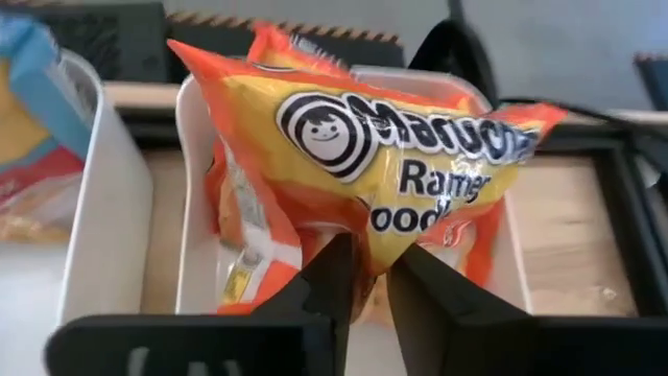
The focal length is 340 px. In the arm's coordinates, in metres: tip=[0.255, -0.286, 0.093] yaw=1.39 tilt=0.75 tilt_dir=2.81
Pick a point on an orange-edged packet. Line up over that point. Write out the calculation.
Orange-edged packet: pixel (356, 146)
Spot straight below the gripper: (371, 248)
Offset right in the image ~ -0.013 m
Offset up in the image ~ 0.014 m
Image right, in the arm's axes = (cos(yaw), sin(yaw)) = (cos(1.39), sin(1.39)) = (0.180, 0.984)
Image up, in the arm's axes = (-sin(yaw), cos(yaw)) = (-0.984, 0.180)
Move = offset right * image right + offset up * image up = -0.013 * (0.180, 0.984) + 0.014 * (-0.984, 0.180) = (-0.016, -0.010) m
New position = tip + move = (0.255, -0.286) + (-0.016, -0.010) = (0.239, -0.296) m
Distance to move = sqrt((-0.016)**2 + (-0.010)**2) = 0.019 m
Lined up to begin with (within 0.02 m)? 0.019 < 0.02, so yes
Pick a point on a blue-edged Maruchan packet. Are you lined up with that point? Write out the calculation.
Blue-edged Maruchan packet: pixel (45, 115)
Spot straight below the gripper: (371, 248)
Offset right in the image ~ -0.116 m
Offset up in the image ~ 0.045 m
Image right, in the arm's axes = (cos(yaw), sin(yaw)) = (cos(1.39), sin(1.39)) = (0.180, 0.984)
Image up, in the arm's axes = (-sin(yaw), cos(yaw)) = (-0.984, 0.180)
Move = offset right * image right + offset up * image up = -0.116 * (0.180, 0.984) + 0.045 * (-0.984, 0.180) = (-0.065, -0.106) m
New position = tip + move = (0.255, -0.286) + (-0.065, -0.106) = (0.190, -0.392) m
Distance to move = sqrt((-0.065)**2 + (-0.106)**2) = 0.124 m
Lined up (within 0.02 m)? 0.124 >= 0.02, so no
